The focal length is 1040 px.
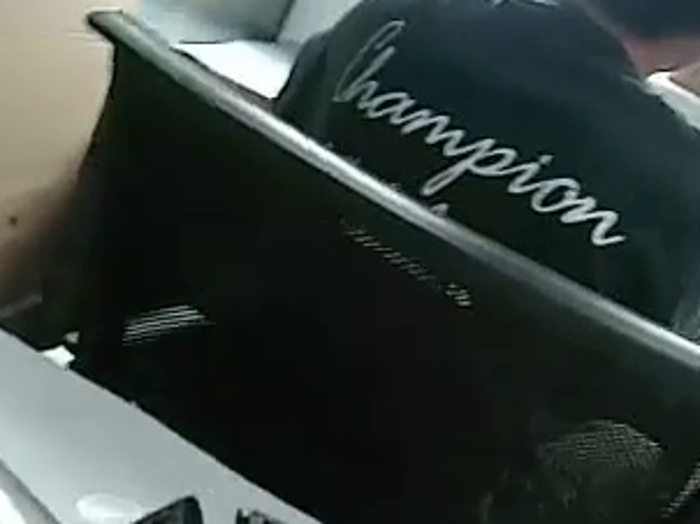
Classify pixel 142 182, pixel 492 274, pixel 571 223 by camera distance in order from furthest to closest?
pixel 571 223 > pixel 142 182 > pixel 492 274

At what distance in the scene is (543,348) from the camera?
0.562 metres

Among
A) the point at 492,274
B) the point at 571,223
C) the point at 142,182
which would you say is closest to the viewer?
the point at 492,274

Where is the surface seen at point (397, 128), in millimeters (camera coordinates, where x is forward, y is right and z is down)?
(950, 42, -118)

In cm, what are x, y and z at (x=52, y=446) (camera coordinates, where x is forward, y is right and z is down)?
(52.6, -15.4, 9.5)

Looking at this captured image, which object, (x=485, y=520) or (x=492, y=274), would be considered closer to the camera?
(x=492, y=274)

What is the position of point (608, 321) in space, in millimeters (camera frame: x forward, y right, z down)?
(524, 127, 30)

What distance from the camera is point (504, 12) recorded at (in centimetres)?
96.3

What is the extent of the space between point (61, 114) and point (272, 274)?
0.990 meters

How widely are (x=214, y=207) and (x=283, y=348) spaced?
0.317 feet

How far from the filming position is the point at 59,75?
1447 mm

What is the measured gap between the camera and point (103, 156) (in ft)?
2.170

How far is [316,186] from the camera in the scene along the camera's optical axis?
54.9 cm

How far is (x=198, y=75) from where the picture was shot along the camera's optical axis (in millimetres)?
577

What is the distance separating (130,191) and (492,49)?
1.359 ft

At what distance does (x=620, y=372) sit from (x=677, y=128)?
0.430m

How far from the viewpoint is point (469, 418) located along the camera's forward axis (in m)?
0.612

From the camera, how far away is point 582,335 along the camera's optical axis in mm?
528

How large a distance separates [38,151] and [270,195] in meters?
1.004

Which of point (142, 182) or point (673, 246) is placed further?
point (673, 246)

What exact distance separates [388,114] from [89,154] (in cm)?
82.0

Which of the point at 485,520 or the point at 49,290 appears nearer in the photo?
the point at 485,520

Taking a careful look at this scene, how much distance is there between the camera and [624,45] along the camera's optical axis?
98.3cm
